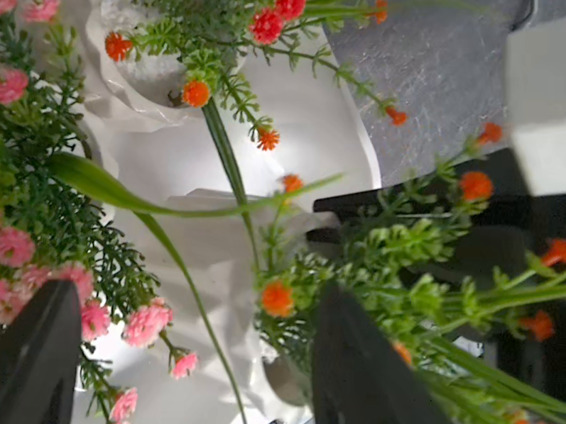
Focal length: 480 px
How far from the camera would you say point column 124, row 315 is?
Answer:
16.0 centimeters
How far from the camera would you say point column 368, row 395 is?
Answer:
7.8 centimeters
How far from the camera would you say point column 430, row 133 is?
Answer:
50.8 centimeters
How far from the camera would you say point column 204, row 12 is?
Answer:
17.6 centimeters
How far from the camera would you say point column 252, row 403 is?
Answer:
20.6 centimeters
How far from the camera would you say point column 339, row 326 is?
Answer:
9.0 centimeters
